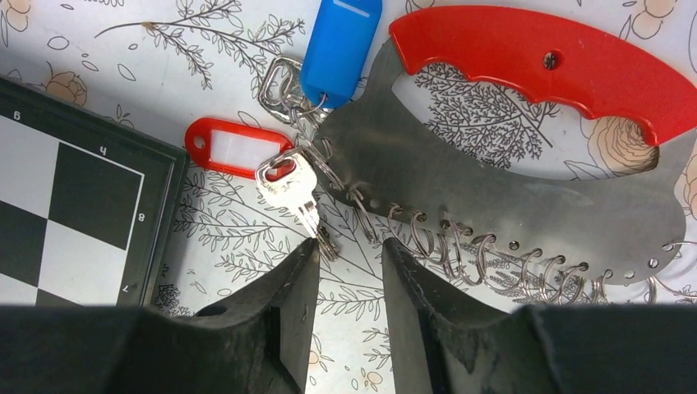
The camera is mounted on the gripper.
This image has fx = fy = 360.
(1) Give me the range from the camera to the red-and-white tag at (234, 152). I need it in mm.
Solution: 152 millimeters
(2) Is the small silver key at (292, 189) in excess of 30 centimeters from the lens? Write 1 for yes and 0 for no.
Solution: 0
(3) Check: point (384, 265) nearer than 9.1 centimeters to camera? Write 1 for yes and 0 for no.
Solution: 0
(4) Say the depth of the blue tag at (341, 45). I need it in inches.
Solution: 5.2 inches
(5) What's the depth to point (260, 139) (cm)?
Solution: 14.9 centimeters
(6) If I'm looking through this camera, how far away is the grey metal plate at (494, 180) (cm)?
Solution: 14.4 centimeters
